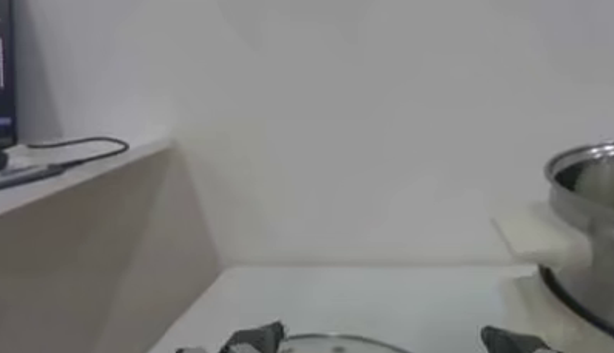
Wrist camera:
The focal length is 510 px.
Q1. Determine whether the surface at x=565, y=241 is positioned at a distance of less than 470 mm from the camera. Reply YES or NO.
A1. YES

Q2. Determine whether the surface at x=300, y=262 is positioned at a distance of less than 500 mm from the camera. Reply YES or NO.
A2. NO

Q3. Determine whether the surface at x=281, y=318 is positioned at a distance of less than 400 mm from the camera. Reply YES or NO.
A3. NO

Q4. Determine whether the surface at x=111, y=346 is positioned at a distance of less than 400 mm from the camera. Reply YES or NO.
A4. NO

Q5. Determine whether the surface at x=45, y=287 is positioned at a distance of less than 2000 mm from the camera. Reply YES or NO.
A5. YES

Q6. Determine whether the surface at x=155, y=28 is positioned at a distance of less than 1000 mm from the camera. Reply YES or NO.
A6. YES

